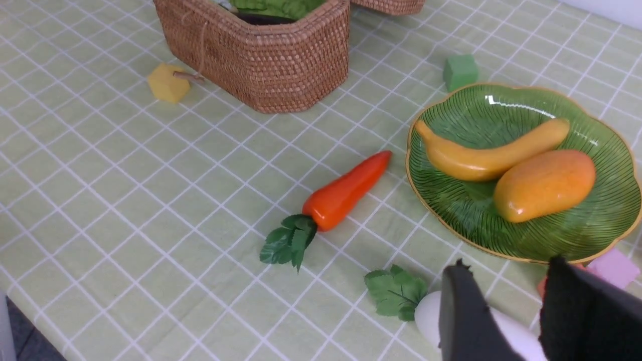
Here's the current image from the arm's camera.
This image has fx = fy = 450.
Judging from the image, how far is the banana at (471, 164) from the white radish at (522, 340)? (Unit: m) Use a full sentence.
A string stretched from the banana at (471, 164) to the white radish at (522, 340) would measure 0.190 m.

Which of the mango at (544, 186) or the white radish is the shorter distance from the camera? Use a full sentence.
Of the mango at (544, 186) and the white radish, the lower depth value goes to the white radish.

What's the distance from my viewpoint to the carrot? (Unit: m) Use a full sentence.
Along the camera's viewing axis, the carrot is 0.483 m out.

Estimate how far from the lens the banana at (471, 164) is. (Unit: m) Use a full sentence.
The range from the camera to the banana at (471, 164) is 0.497 m.

Before I do anything, I need to know how wide the mango at (544, 186) is. (Unit: m) Use a full sentence.
For the mango at (544, 186), the width is 0.063 m.

